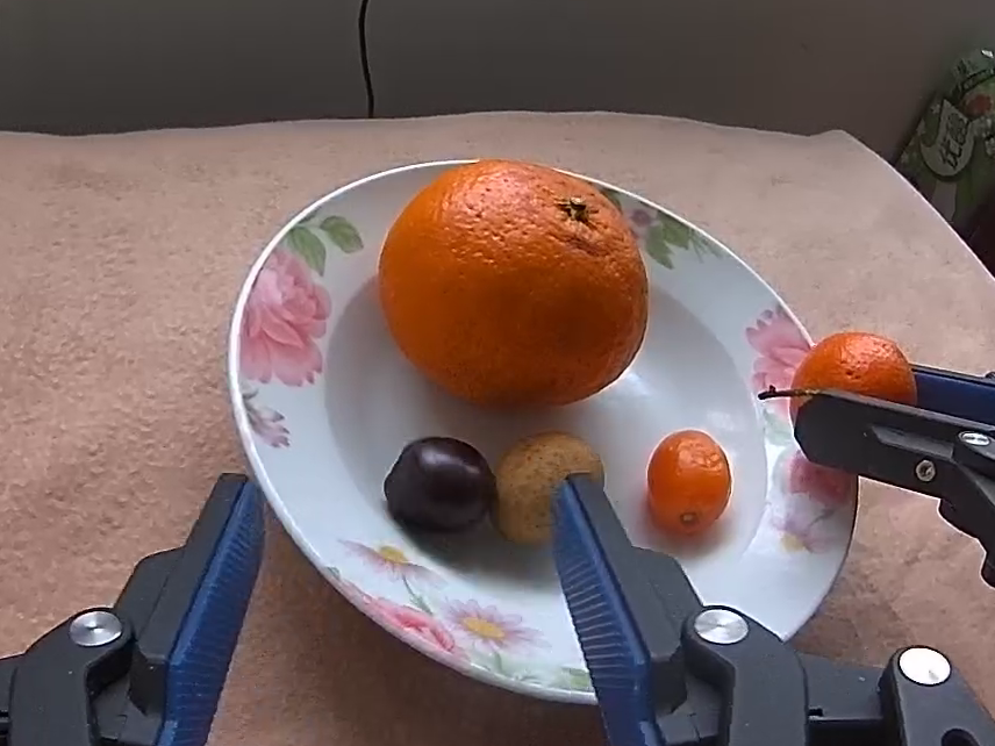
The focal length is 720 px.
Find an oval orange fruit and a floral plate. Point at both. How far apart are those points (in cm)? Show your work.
Oval orange fruit: at (509, 271), depth ≈ 16.6 cm
Floral plate: at (328, 402), depth ≈ 17.7 cm
Gap across the image ≈ 5.4 cm
Depth gap = 17.7 - 16.6 = 1.1 cm
Distance = √(gap across the image² + depth gap²) = √(5.4² + 1.1²) = 5.5 cm
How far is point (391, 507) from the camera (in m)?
0.16
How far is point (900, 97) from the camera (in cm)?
63.4
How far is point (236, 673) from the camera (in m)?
0.14
